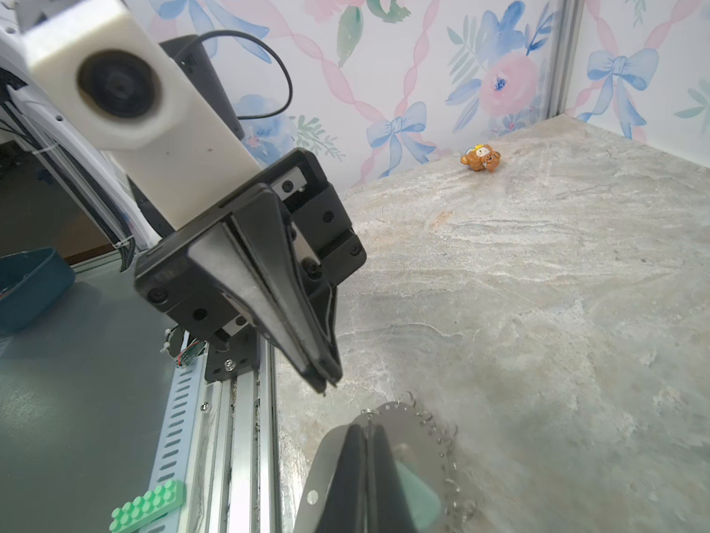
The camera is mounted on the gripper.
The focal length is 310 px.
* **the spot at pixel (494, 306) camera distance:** 39.1cm
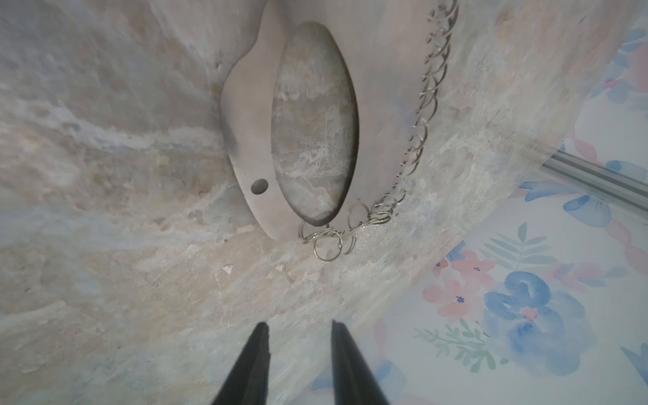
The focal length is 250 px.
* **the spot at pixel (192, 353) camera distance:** 17.8cm
